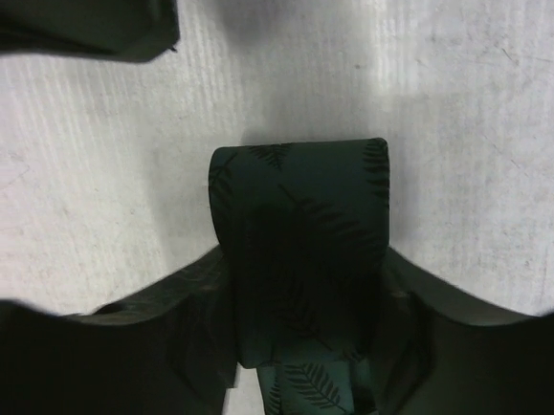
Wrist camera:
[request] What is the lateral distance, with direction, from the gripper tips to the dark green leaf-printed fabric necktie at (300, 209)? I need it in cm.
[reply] right: 0.2 centimeters
